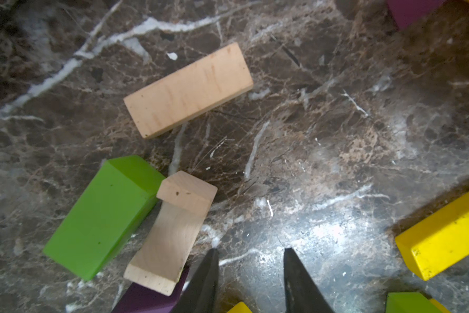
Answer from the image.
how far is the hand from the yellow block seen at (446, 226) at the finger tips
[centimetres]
14.4
